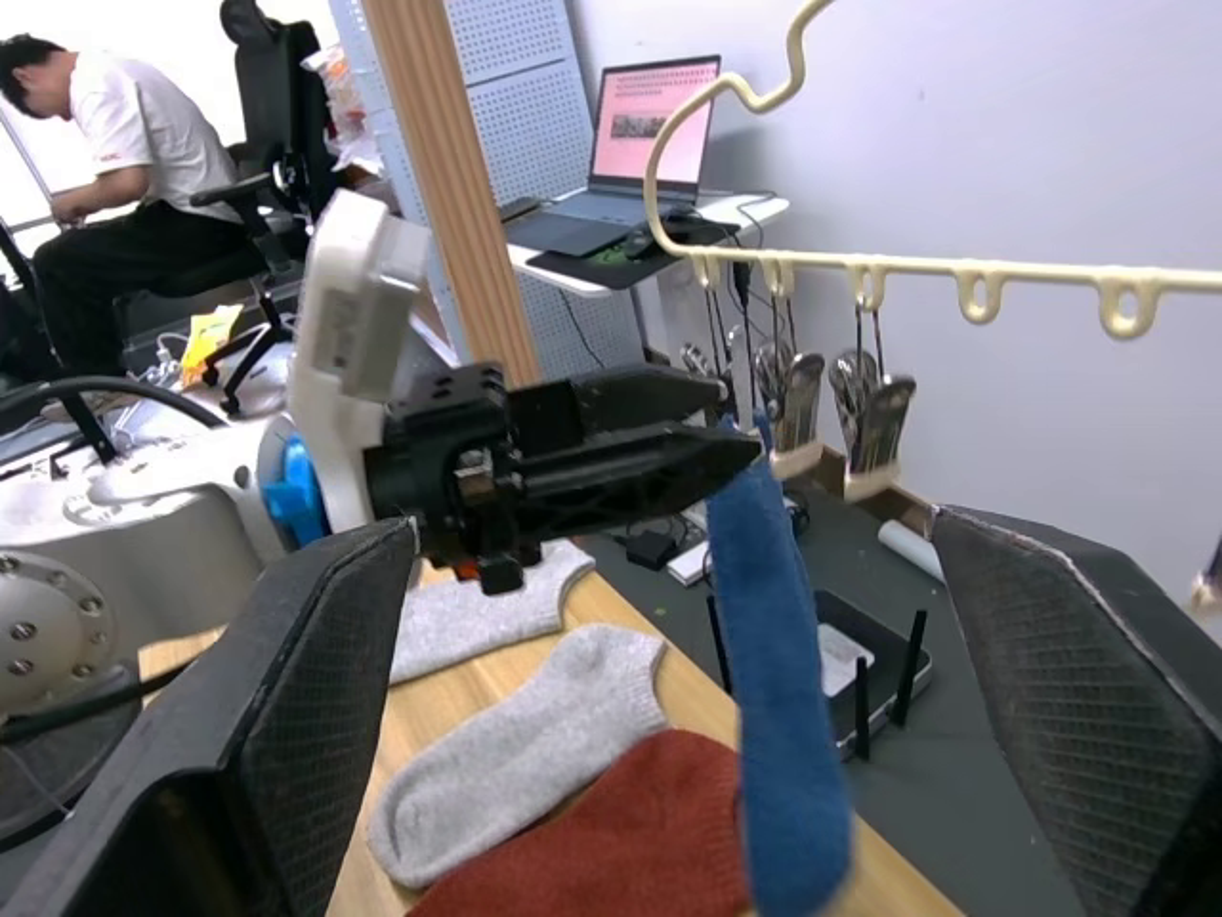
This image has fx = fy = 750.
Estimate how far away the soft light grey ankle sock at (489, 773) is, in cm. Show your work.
Actual size ≈ 18.0 cm
Opposite edges: (375, 857), (663, 646)
Size in pixels = sqrt((663 - 375)^2 + (857 - 646)^2) = 357 px
Depth = focal length * actual size / size in pixels = 750 * 18.0 / 357 = 37.8 cm
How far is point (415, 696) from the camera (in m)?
0.447
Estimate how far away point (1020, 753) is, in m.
0.083
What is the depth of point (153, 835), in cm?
5.7
